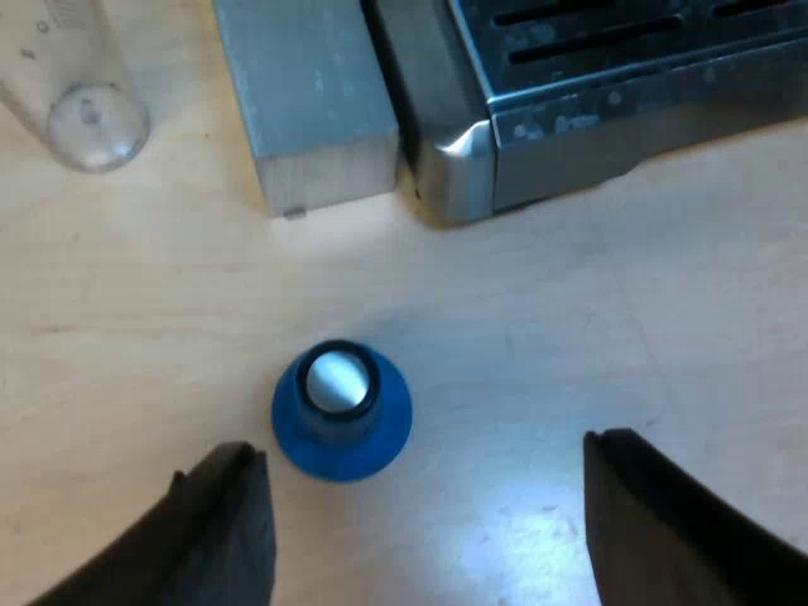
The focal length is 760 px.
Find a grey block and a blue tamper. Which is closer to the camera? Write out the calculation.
Grey block: at (309, 95), depth ≈ 26.2 cm
Blue tamper: at (340, 410), depth ≈ 21.5 cm
Comparison: 21.5 < 26.2
Closer to the camera: blue tamper
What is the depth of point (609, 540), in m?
0.115
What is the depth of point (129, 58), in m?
0.318
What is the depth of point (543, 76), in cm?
26.5
